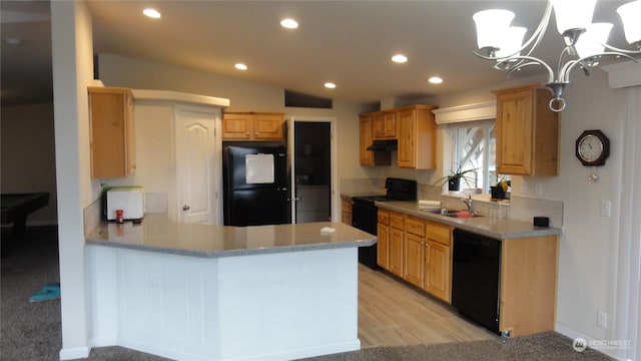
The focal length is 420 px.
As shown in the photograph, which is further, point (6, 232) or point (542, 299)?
point (6, 232)

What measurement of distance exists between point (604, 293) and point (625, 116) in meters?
1.33

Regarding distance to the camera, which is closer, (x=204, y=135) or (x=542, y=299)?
(x=542, y=299)

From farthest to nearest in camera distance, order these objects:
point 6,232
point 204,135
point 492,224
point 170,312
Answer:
point 6,232 → point 204,135 → point 492,224 → point 170,312

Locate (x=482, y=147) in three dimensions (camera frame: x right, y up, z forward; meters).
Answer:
(1.79, 0.36, 4.62)

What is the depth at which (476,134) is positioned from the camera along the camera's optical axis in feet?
15.5

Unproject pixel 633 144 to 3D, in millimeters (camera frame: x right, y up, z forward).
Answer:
(2220, 252, 2963)

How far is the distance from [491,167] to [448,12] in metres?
2.29

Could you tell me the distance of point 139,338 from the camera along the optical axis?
3.16 meters

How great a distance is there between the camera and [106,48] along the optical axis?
479 centimetres

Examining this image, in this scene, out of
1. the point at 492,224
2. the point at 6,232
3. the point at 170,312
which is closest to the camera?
the point at 170,312

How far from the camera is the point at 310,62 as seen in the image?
4.35 metres

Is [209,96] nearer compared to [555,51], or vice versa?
[555,51]

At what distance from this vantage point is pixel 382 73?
14.5 ft

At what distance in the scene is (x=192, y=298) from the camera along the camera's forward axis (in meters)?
2.93

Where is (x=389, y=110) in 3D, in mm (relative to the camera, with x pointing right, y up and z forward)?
(894, 907, 5441)

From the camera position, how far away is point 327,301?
3086mm

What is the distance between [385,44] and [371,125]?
2523 millimetres

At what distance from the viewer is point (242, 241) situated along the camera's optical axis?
296 centimetres

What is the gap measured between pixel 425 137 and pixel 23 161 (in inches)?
311

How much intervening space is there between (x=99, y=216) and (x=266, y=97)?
2923mm

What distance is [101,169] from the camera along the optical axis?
3389 millimetres

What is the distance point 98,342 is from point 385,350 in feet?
7.20
